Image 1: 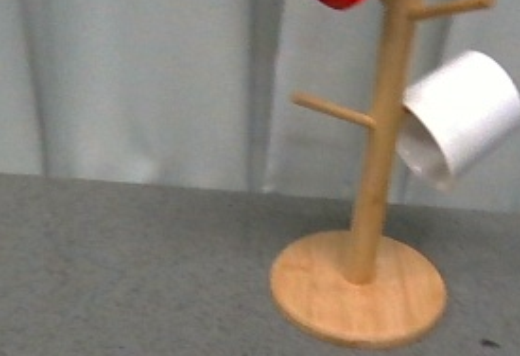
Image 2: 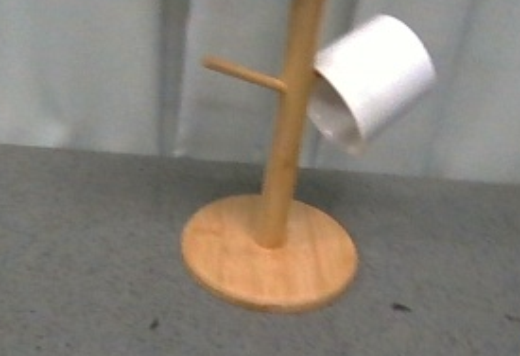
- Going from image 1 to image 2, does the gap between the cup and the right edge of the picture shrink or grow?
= grow
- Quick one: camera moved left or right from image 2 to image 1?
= left
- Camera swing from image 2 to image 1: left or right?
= left
